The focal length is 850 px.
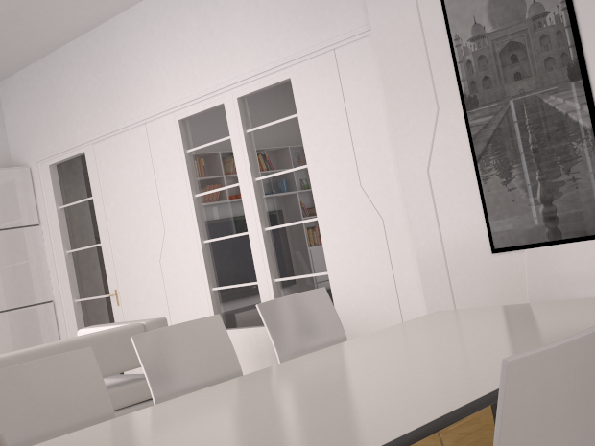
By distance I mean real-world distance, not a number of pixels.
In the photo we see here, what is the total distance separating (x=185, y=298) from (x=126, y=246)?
93 centimetres

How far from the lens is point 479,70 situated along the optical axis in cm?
509

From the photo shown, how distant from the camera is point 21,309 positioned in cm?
871

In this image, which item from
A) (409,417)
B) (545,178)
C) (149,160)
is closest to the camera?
(409,417)

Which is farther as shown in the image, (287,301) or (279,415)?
(287,301)

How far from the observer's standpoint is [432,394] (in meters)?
2.26

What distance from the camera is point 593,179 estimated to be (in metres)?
4.71

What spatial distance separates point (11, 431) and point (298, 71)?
157 inches

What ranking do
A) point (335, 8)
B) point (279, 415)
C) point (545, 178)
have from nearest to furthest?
point (279, 415) < point (545, 178) < point (335, 8)

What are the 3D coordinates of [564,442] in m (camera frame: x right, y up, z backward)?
(0.49, -0.41, -1.62)

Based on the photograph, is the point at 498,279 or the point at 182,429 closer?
the point at 182,429

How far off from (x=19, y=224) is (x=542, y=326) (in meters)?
6.90

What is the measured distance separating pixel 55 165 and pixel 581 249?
245 inches

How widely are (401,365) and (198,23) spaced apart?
190 inches

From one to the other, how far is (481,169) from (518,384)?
3797mm

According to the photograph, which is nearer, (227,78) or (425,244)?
(425,244)

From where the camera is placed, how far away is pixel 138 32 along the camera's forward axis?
751 centimetres

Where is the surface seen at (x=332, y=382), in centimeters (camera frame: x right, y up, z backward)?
(11, -50, -271)

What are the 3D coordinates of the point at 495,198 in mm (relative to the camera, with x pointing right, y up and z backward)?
(1171, 150, -5124)

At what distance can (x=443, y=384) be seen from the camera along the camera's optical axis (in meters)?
2.37

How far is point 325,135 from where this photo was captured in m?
6.18

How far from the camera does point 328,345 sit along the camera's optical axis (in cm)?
407

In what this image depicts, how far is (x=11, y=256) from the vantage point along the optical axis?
8711 mm
